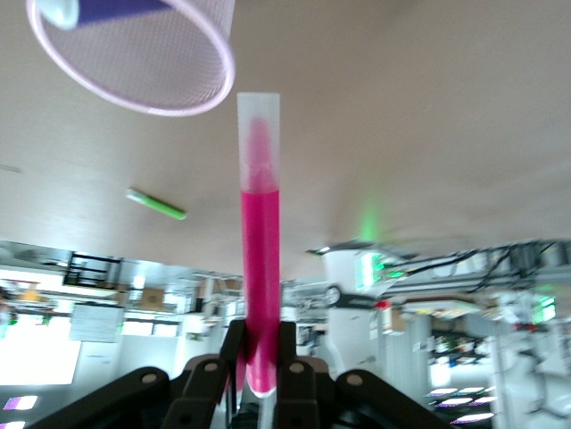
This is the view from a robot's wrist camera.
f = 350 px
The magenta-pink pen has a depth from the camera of 11 cm.
